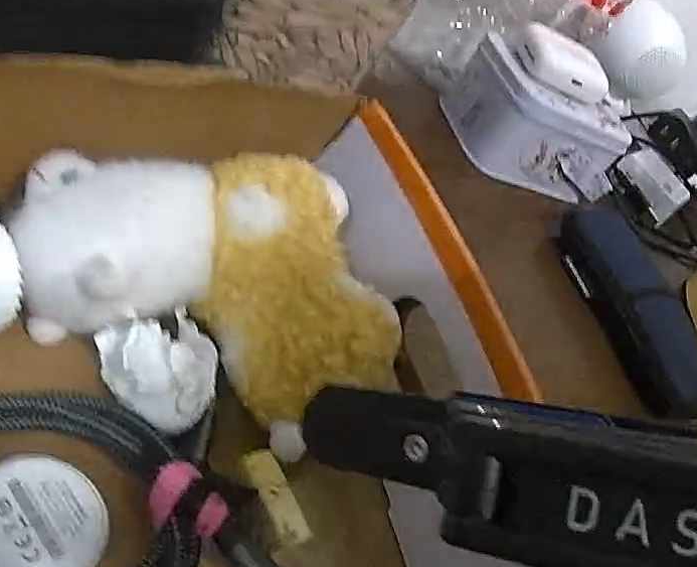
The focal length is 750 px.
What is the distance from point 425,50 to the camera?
48.3cm

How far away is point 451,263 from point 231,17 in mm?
174

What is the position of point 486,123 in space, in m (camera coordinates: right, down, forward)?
(0.086, -0.099, 0.450)

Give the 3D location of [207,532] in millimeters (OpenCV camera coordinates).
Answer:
(-39, 70, 201)

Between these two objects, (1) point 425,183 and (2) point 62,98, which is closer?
(2) point 62,98

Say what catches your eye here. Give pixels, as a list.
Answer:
- braided cable (46, 443)

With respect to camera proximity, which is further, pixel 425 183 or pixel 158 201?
pixel 425 183

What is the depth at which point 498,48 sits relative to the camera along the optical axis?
44.4cm

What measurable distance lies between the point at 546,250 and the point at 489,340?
0.21m

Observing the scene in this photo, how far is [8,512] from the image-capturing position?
0.18m

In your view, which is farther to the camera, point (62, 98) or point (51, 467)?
point (62, 98)

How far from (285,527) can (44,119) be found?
0.16 m

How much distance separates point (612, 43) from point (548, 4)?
8.0cm

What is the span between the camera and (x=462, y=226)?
0.41 meters

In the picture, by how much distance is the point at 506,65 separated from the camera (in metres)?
0.44

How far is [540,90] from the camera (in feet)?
1.41

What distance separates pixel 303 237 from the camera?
0.809 feet

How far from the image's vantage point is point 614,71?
1.720ft
